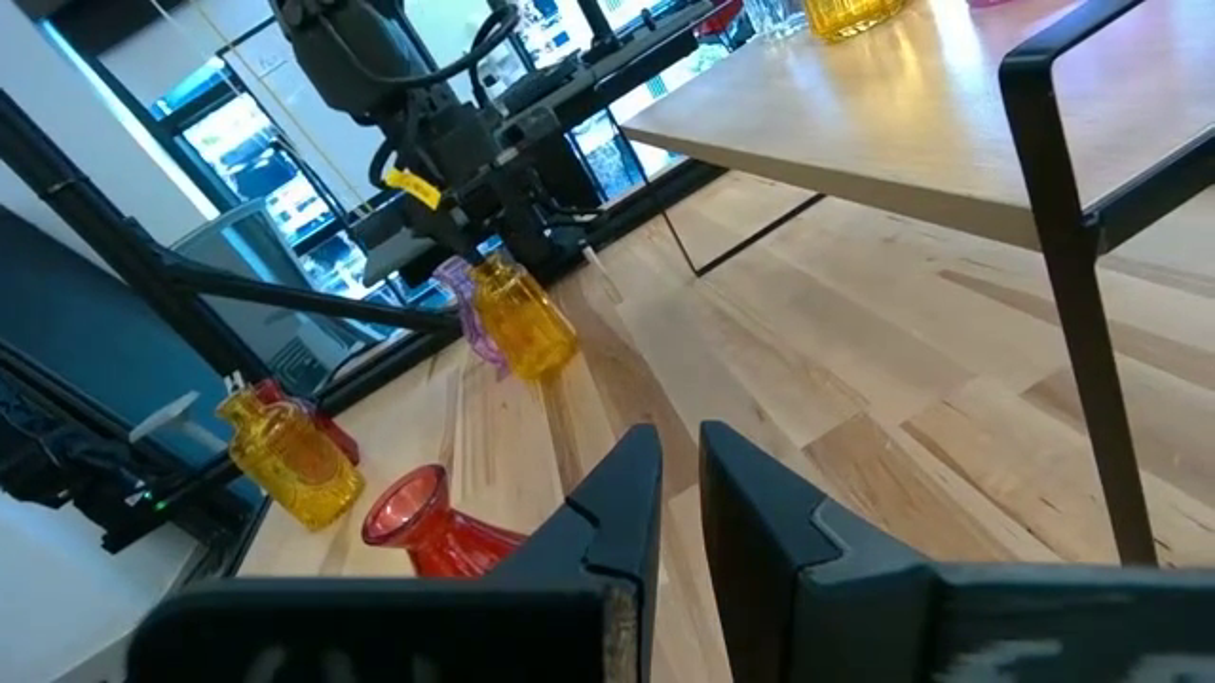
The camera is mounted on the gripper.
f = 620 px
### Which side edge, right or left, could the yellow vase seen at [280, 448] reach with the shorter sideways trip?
Left.

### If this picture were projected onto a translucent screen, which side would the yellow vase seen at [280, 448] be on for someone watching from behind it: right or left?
Right.

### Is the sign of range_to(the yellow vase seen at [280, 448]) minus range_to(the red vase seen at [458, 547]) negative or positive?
Positive.

